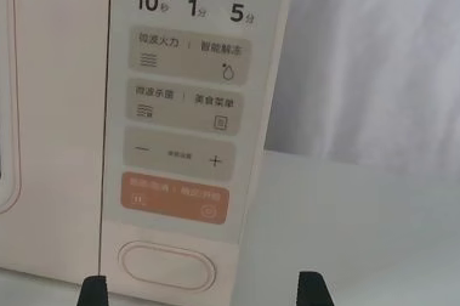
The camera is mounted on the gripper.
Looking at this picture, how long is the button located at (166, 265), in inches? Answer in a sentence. The length of the button located at (166, 265) is about 2.3 in.
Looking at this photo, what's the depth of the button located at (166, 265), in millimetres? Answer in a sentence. The distance from the camera to the button located at (166, 265) is 280 mm.
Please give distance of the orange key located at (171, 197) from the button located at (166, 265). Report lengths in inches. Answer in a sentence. The estimated distance from the button located at (166, 265) to the orange key located at (171, 197) is 1.8 in.
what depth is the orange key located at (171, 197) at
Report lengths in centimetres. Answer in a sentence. In this image, the depth of the orange key located at (171, 197) is roughly 26.2 cm.
